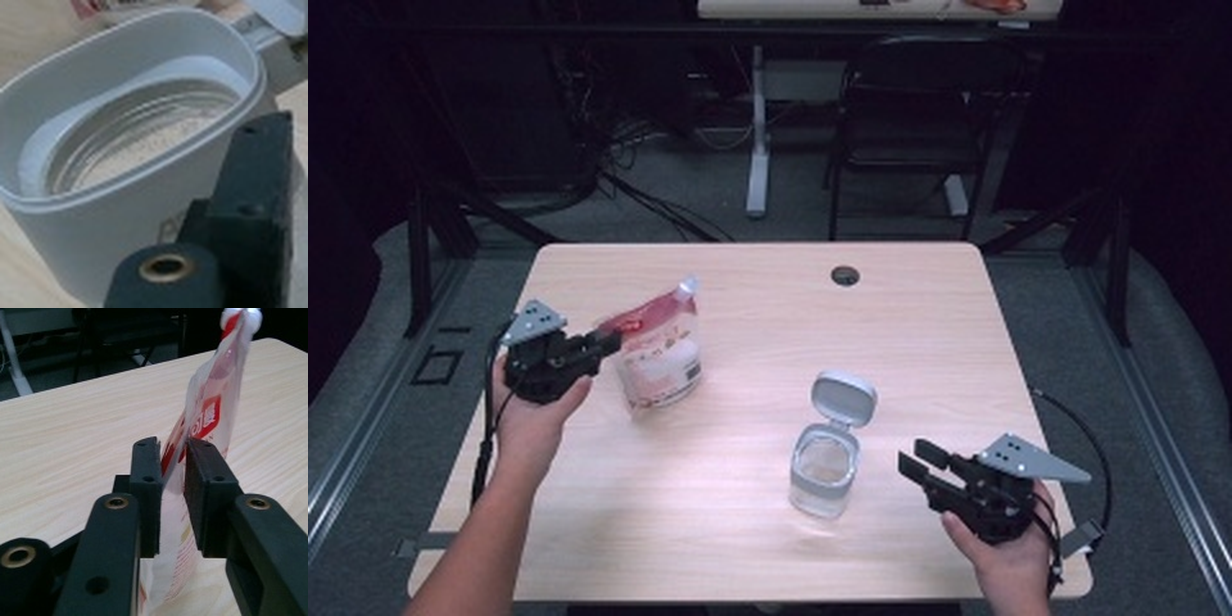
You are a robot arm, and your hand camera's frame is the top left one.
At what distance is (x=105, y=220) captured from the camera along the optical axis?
15.3 centimetres

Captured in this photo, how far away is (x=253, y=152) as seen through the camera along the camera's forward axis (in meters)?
0.09

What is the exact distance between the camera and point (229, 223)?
2.89 inches

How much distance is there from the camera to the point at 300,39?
0.17 metres

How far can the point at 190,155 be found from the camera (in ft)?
0.49

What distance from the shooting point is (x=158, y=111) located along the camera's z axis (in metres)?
0.21

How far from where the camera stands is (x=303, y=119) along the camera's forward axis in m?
0.30

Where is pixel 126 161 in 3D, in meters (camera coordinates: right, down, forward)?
(-0.008, 0.002, 0.213)

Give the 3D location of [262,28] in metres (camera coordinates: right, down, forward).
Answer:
(0.031, -0.036, 0.181)

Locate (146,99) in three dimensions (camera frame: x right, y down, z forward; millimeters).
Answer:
(-1, -18, 213)

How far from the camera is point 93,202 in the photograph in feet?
0.49

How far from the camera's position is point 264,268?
0.07 meters
